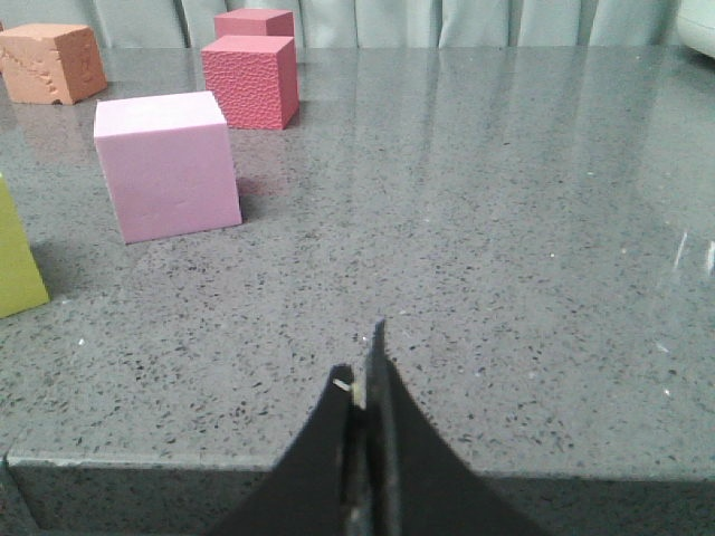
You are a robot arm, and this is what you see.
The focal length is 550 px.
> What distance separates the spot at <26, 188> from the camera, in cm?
About 35 centimeters from the camera.
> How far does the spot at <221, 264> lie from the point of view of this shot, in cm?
That's 28 centimeters.
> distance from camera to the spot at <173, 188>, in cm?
Roughly 29 centimeters from the viewpoint.
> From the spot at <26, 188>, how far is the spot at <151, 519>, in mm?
Estimated: 258 millimeters.
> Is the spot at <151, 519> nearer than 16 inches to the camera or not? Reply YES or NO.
YES.
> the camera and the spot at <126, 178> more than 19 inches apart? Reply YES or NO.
NO.
